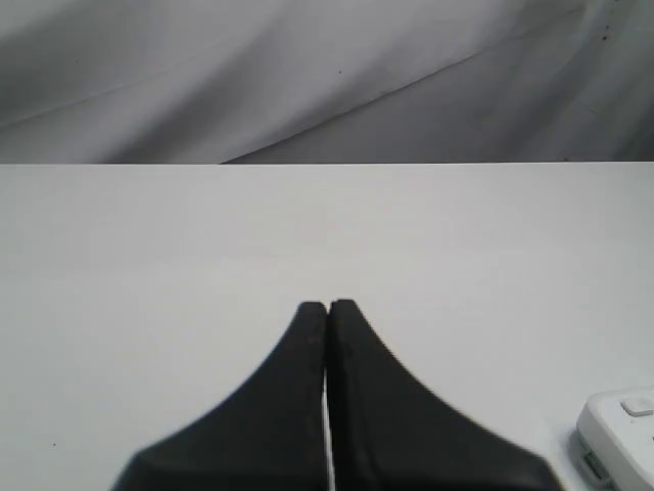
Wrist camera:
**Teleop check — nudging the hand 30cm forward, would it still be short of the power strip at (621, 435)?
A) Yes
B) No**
B

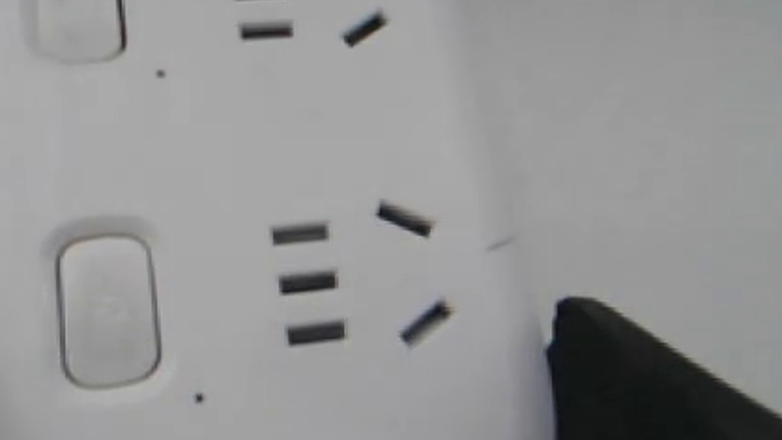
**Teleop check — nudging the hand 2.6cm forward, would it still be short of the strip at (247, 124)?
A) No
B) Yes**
A

